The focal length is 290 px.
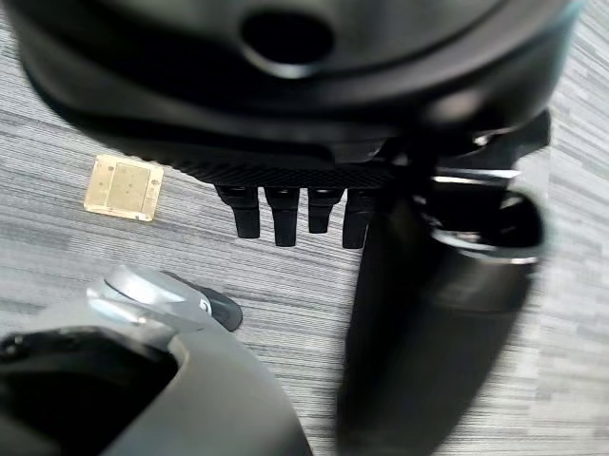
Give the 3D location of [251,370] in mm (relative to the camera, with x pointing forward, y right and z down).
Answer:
(164, -37, 74)

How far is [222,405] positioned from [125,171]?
1.771 feet

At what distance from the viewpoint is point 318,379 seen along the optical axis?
0.608 m

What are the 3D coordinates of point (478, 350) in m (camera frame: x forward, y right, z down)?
(0.065, 0.036, 0.025)

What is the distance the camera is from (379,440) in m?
0.081

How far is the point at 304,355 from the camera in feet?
1.969

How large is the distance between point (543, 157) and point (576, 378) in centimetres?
63.4

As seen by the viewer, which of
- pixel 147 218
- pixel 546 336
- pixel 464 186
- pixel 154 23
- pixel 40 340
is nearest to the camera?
pixel 154 23

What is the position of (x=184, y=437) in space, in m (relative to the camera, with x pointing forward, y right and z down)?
(0.107, -0.049, 0.073)

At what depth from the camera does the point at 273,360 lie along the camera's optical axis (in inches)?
22.99

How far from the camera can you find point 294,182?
80 millimetres

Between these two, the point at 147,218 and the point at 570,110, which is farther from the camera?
the point at 570,110

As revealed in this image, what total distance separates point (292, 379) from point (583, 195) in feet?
3.150

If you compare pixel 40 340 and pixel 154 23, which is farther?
pixel 40 340

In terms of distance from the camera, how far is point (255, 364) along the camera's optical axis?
0.579ft

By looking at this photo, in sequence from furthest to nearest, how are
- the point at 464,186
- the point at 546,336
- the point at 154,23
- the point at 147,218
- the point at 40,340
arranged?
1. the point at 546,336
2. the point at 147,218
3. the point at 40,340
4. the point at 464,186
5. the point at 154,23

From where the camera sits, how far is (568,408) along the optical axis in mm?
804

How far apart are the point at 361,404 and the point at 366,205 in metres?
0.060

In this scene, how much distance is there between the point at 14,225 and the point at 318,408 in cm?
64.7

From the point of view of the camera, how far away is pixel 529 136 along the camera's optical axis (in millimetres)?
62

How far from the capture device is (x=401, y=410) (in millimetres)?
76

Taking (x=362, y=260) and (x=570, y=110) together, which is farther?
(x=570, y=110)

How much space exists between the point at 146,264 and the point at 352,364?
552 mm
